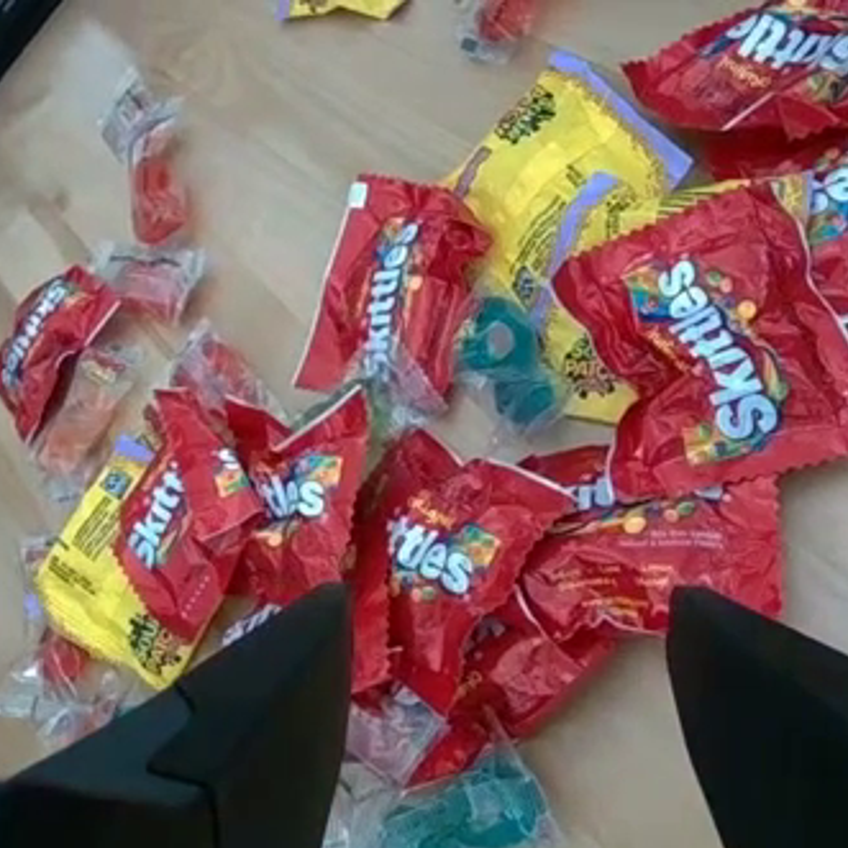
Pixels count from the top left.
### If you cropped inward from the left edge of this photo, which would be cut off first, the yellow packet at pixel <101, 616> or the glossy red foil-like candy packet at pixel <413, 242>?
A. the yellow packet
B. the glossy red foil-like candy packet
A

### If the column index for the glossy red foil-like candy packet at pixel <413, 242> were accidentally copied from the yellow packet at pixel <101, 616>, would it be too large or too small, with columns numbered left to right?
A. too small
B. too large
A

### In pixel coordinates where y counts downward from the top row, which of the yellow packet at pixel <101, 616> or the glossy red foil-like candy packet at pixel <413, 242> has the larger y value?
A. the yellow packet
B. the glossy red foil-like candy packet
A

